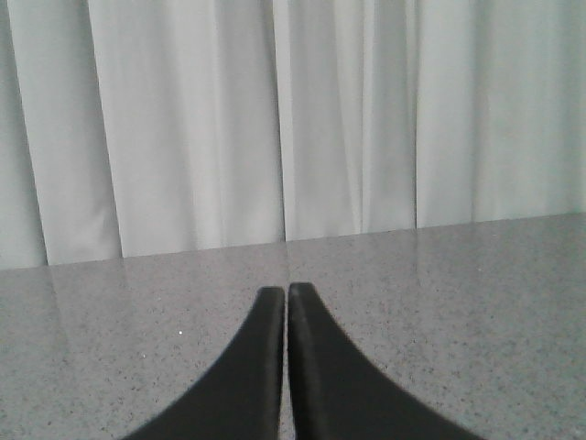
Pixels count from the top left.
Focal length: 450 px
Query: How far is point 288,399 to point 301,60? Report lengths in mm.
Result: 509 mm
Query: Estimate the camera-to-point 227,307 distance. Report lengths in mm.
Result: 540 mm
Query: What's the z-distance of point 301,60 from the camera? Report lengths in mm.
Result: 707 mm
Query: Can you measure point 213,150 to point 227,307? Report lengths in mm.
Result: 290 mm
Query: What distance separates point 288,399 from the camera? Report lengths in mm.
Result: 369 mm
